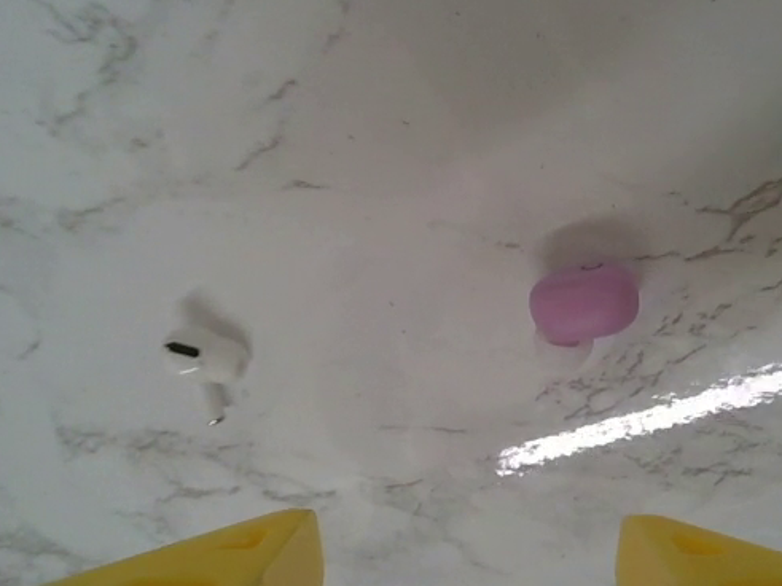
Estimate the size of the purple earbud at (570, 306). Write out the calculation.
True size ≈ 2.1 cm
Opposite edges: (532, 316), (638, 290)
Size in pixels = √((638 - 532)² + (316 - 290)²) = 109 px
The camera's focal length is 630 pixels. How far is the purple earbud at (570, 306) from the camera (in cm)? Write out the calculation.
Depth = focal length × true size / size in pixels = 630 × 2.1 / 109 = 12.1 cm
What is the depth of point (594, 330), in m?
0.12
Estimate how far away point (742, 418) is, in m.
0.13
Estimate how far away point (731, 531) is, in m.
0.14
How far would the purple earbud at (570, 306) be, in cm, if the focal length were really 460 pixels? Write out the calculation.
Depth = focal length × true size / size in pixels = 460 × 2.1 / 109 = 8.9 cm
